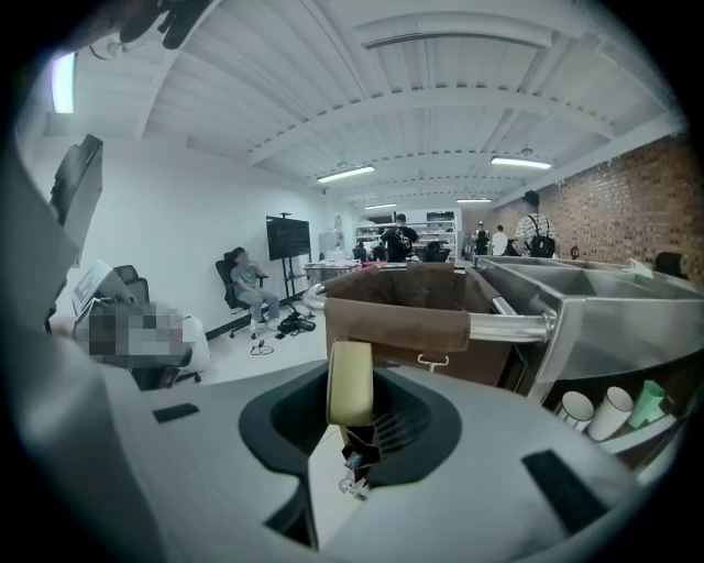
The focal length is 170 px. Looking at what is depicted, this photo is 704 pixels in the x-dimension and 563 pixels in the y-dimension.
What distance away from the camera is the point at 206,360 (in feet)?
4.695

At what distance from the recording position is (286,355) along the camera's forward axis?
1.876 m

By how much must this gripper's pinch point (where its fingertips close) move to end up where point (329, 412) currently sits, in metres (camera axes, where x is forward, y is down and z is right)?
(-0.029, 0.023, -0.005)

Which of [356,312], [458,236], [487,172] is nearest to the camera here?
[356,312]

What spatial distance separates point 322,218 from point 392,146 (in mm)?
2789

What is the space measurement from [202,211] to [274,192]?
1.616 metres

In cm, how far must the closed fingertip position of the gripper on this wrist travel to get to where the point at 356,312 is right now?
7.8

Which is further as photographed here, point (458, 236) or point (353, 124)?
point (458, 236)

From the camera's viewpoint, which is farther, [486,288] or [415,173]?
[415,173]

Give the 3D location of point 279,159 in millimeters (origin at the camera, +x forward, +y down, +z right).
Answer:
(2800, -2408, -1466)

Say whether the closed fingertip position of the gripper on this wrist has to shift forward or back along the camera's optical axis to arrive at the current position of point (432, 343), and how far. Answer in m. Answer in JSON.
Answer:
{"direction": "forward", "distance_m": 0.032}

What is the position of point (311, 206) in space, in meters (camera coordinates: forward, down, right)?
(4.269, -1.968, -1.095)

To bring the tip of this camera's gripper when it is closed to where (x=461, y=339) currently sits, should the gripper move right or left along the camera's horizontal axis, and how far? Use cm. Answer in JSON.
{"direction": "right", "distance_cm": 10.5}

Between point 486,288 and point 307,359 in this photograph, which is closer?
point 486,288

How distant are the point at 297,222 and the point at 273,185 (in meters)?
1.005

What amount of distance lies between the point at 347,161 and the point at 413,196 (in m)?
2.342

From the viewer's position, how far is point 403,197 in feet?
14.889

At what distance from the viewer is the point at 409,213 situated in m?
4.469

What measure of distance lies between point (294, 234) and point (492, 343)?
3.877m

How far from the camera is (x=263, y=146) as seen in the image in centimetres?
233.3

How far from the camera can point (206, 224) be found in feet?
6.694

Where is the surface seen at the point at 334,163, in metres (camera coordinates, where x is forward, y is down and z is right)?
(3.142, -2.473, -0.360)

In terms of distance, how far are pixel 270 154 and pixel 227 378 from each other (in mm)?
3530

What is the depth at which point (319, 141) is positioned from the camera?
2373 millimetres

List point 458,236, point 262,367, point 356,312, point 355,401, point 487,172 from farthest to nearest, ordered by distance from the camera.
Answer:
point 458,236 → point 487,172 → point 262,367 → point 356,312 → point 355,401

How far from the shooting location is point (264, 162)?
277.6 centimetres

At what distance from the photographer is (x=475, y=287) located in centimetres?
27.1
